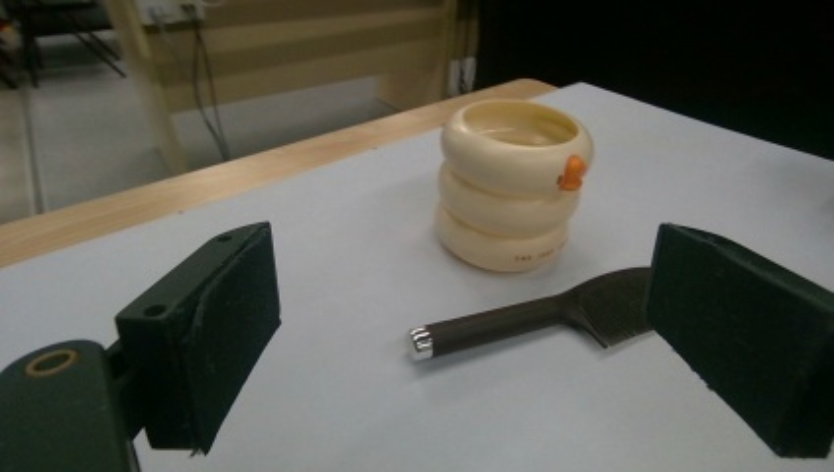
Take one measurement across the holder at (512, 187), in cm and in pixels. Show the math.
Real size ≈ 12.8 cm
Edges: (508, 273), (520, 100)
Size in pixels = √((520 − 508)² + (273 − 100)²) = 173 px
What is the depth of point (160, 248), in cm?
31.7
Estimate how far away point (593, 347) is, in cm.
26.2
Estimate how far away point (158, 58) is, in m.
1.25
